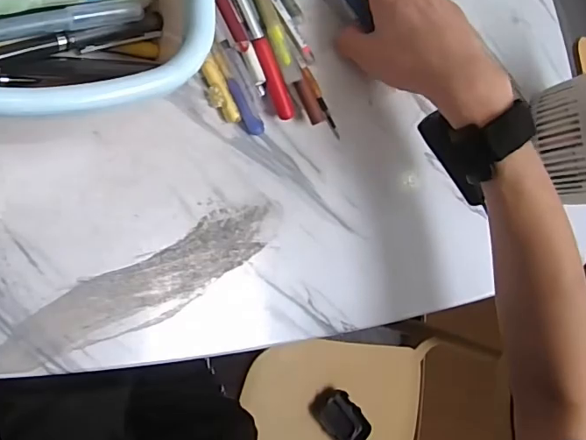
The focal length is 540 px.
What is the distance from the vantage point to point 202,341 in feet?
1.12

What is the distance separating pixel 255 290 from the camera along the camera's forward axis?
1.187 ft

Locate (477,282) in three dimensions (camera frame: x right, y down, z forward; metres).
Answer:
(0.168, 0.054, 0.461)

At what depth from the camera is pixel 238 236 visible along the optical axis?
1.175ft

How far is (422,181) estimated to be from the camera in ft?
1.44

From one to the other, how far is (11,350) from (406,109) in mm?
344

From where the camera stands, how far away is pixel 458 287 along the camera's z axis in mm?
453

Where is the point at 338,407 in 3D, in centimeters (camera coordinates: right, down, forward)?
(7.9, 25.7, 73.2)

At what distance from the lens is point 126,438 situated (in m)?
0.44

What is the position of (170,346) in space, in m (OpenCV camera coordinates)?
(-0.075, 0.081, 0.333)

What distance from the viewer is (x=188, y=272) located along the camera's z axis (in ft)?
1.12

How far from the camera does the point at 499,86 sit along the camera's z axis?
12.70 inches

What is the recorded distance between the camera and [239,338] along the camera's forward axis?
35.6cm
